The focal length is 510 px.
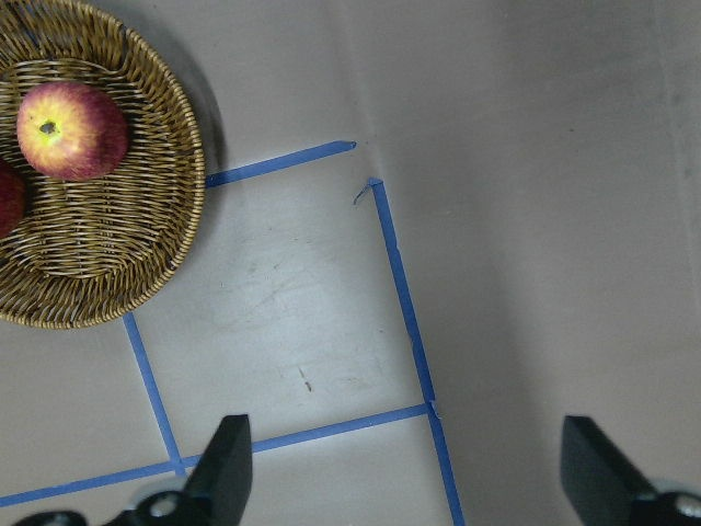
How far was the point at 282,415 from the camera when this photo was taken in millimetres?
449

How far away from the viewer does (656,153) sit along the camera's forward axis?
40.3 cm

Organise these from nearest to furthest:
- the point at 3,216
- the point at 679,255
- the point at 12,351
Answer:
the point at 3,216 → the point at 679,255 → the point at 12,351

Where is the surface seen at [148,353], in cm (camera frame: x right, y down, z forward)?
(-17.9, 7.7, 44.3)

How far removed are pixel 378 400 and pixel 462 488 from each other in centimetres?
11.2

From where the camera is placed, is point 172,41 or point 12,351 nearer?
point 172,41

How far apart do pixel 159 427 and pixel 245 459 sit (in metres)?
0.355

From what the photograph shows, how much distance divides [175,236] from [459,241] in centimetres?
22.8

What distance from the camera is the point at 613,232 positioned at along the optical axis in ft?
1.358

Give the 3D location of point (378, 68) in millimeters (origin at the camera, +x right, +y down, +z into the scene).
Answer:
(20, -154, 398)

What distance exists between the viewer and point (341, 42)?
39.6 centimetres

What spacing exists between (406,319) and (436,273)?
0.153 ft

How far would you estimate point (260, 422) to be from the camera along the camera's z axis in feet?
1.479

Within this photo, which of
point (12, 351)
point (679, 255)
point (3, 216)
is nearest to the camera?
point (3, 216)

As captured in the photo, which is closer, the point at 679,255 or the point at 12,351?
the point at 679,255

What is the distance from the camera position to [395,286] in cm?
42.7

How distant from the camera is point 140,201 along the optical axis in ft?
1.364

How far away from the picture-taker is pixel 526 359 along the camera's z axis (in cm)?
43.4

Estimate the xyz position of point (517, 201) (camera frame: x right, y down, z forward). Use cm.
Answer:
(13.3, -5.2, 41.2)

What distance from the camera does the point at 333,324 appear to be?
43.4cm

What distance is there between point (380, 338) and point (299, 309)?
0.073m

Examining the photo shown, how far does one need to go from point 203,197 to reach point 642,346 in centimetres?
37.9
